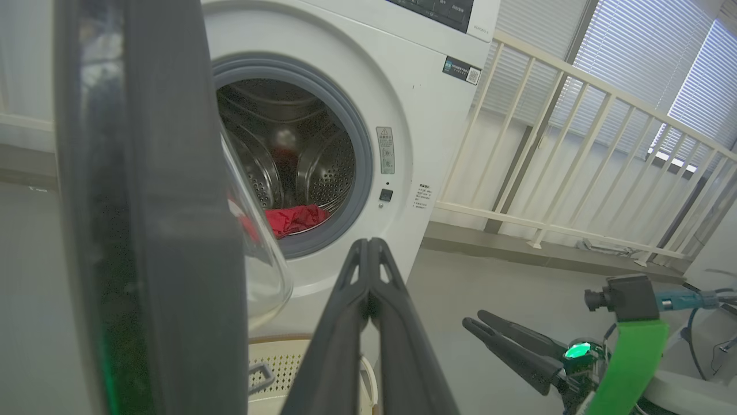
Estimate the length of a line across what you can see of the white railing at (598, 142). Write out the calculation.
Actual size ≈ 87.6 cm
Edges: (562, 233), (620, 90)
Apparent size = √((620 - 562)² + (233 - 90)²) = 154 px
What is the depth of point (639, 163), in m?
1.714
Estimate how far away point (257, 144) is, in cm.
77.6
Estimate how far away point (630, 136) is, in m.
1.616
